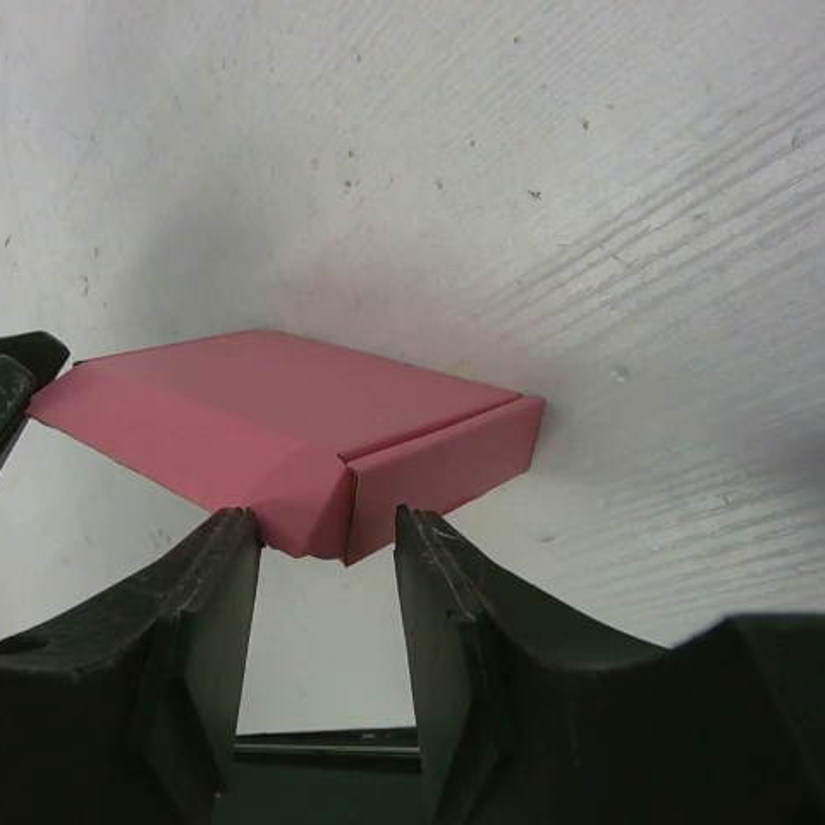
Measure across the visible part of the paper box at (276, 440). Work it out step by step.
True span ≈ 13.4 cm
Edge pixels: (52, 383), (482, 494)
Span in pixels = sqrt((482 - 52)^2 + (494 - 383)^2) = 444 px
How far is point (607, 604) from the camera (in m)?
0.19
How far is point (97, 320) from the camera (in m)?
0.38
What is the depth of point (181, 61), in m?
0.28
